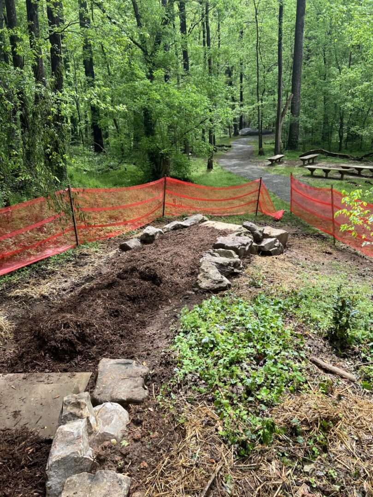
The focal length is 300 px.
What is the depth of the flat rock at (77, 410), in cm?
234.0
